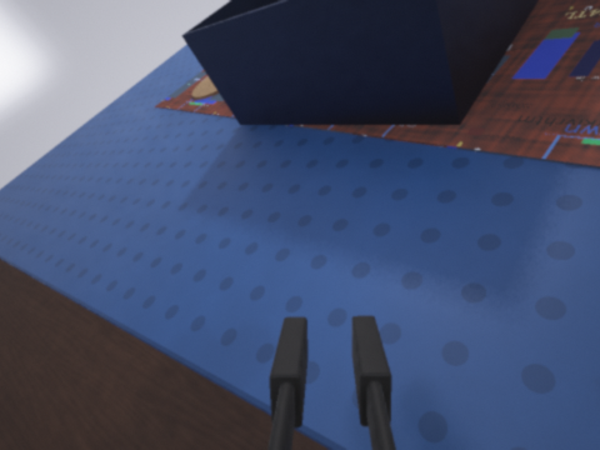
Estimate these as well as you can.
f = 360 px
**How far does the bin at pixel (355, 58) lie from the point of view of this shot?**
Roughly 21.9cm

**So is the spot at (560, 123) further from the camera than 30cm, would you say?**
No

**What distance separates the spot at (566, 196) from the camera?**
Roughly 14.6cm

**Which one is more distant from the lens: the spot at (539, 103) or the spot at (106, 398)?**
The spot at (106, 398)

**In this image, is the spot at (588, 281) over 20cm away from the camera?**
No

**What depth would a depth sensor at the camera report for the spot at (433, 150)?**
Roughly 20.6cm

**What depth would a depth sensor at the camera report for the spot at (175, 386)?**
Roughly 121.5cm

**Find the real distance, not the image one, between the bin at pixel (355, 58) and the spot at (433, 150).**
Roughly 7.4cm

